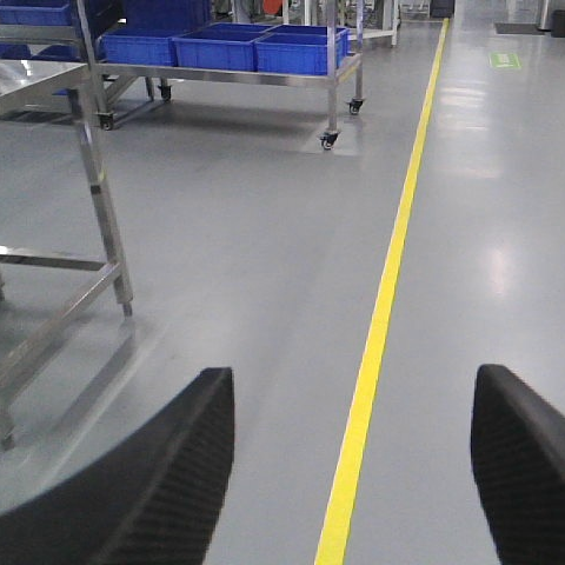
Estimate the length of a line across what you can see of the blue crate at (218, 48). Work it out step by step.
Real size ~ 47.5 cm
Endpoints: (175, 46), (255, 51)
Size in the image = sqrt((255 - 175)**2 + (51 - 46)**2) = 80 px
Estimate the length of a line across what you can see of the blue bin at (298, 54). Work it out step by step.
Real size ~ 40.1 cm
Endpoints: (256, 53), (326, 55)
Size in the image = sqrt((326 - 256)**2 + (55 - 53)**2) = 70 px
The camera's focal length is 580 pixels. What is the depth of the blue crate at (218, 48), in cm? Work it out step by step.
Depth = focal length * real size / size in the image = 580 * 47.5 / 80 = 344.4 cm
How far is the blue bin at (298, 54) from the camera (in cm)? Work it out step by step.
Depth = focal length * real size / size in the image = 580 * 40.1 / 70 = 332.3 cm
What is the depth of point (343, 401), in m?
1.572
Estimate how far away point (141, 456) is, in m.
0.082
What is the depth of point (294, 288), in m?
2.055
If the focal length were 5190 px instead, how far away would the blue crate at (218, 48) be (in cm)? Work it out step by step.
Depth = focal length * real size / size in the image = 5190 * 47.5 / 80 = 3081.6 cm
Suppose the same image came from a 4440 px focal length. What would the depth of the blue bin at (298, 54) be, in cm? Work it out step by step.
Depth = focal length * real size / size in the image = 4440 * 40.1 / 70 = 2543.5 cm
